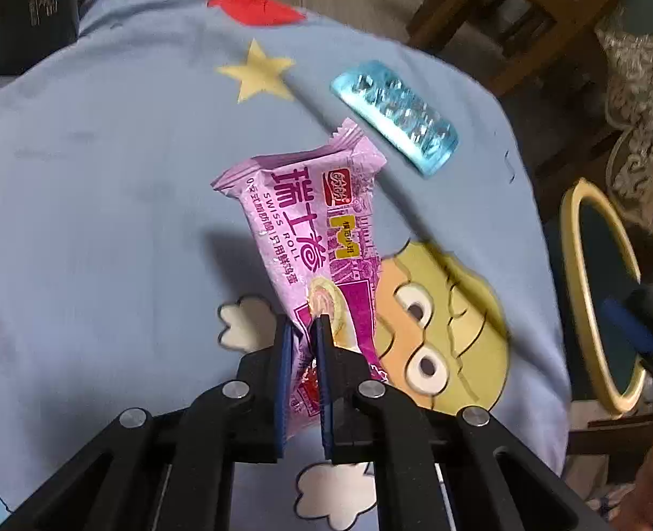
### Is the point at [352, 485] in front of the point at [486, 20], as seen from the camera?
Yep.

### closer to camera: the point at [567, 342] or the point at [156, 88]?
The point at [156, 88].

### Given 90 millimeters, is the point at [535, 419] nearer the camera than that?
Nope.

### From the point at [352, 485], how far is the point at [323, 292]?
Approx. 96 millimeters.

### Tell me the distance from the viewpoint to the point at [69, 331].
Approx. 105 millimeters.

